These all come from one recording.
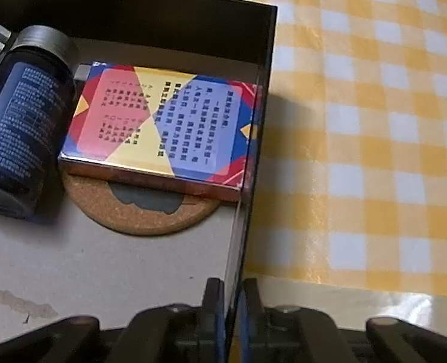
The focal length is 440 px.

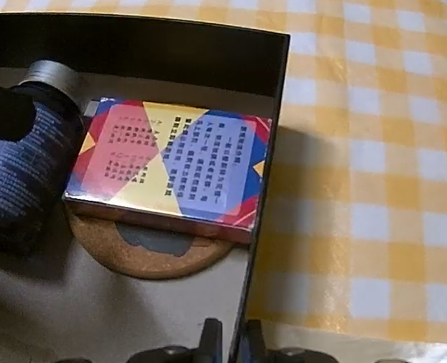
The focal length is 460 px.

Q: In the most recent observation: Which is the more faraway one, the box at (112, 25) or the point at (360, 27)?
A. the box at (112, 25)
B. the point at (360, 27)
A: B
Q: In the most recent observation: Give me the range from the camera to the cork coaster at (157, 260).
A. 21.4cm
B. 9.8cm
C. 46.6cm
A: A
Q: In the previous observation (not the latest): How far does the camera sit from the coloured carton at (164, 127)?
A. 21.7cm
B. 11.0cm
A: A
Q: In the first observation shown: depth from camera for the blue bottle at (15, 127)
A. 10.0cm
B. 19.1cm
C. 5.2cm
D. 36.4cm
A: B
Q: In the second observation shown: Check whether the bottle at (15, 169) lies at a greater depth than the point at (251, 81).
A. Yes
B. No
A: B
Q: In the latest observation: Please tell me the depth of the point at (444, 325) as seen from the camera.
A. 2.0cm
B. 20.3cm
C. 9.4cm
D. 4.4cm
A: B
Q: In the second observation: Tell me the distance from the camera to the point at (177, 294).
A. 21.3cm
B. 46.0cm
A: A
